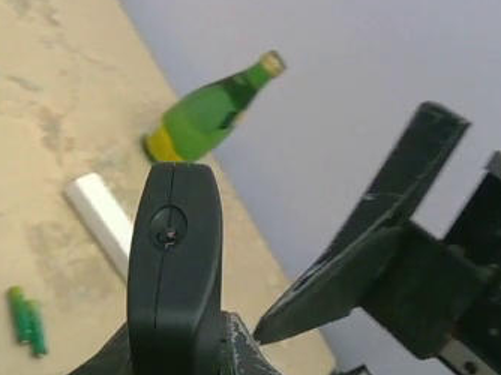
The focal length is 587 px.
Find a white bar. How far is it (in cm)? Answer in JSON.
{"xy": [99, 220], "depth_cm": 53.1}
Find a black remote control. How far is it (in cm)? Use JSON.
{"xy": [174, 296], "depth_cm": 8.3}
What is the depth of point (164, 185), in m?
0.092
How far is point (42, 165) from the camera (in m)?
0.535
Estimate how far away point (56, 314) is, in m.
0.459
